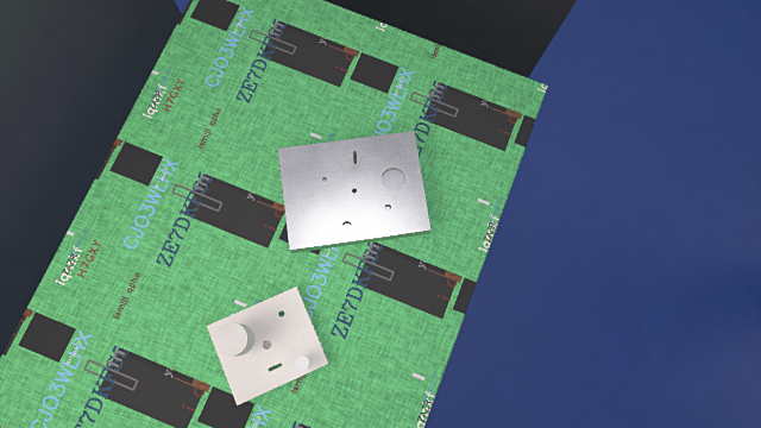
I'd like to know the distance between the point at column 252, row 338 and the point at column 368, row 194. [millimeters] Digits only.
255
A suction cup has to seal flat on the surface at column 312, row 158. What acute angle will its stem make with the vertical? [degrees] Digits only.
0
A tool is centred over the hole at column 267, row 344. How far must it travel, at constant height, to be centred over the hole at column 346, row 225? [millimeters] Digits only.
197
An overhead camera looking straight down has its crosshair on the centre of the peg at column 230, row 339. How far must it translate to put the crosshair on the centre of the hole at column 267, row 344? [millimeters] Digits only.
39
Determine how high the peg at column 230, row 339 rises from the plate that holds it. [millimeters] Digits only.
56
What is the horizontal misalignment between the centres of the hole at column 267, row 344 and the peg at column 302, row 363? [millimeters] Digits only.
56
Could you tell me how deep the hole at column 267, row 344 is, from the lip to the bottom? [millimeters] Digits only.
11
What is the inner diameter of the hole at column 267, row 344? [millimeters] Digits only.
12
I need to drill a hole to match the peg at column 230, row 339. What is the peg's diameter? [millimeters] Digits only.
43
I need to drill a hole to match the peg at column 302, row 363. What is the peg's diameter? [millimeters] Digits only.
19
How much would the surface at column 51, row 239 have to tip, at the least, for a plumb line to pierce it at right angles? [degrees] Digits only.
90
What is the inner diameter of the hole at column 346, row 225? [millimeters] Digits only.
14
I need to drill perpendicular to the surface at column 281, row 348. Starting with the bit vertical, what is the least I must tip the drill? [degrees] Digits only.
0
